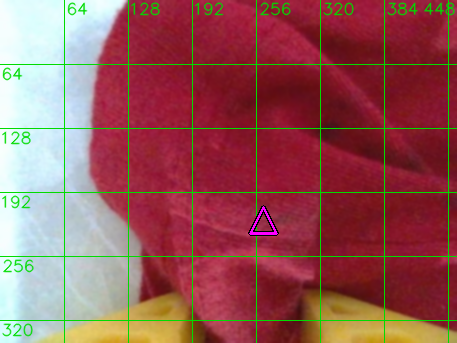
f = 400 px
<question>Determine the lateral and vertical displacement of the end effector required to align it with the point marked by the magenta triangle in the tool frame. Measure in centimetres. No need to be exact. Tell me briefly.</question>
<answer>The move is 0cm to the right and 3cm up.</answer>
